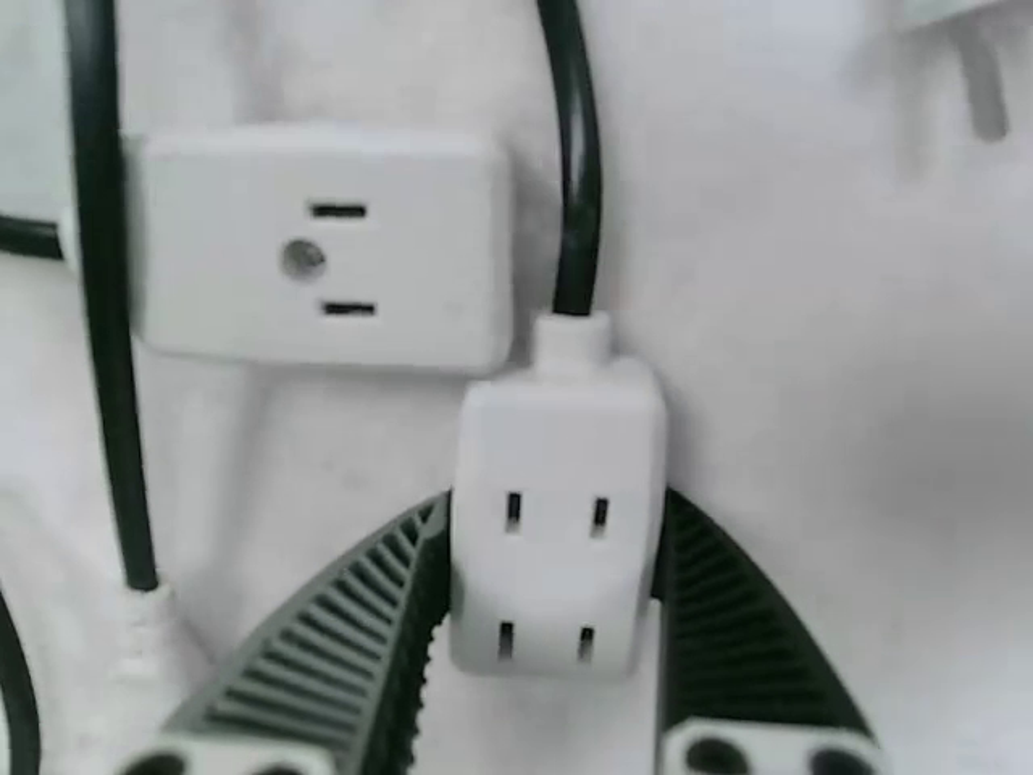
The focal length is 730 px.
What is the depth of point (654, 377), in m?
0.117
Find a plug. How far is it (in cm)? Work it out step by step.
Position in the image: (557, 499)
Endpoints: (555, 673), (562, 317)
Apparent size = √((562 - 555)² + (673 - 317)²) = 356 px
True size ≈ 5.3 cm
Depth = focal length · true size / apparent size = 730 · 5.3 / 356 = 10.9 cm
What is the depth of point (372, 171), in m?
0.088
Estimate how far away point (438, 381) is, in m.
0.119
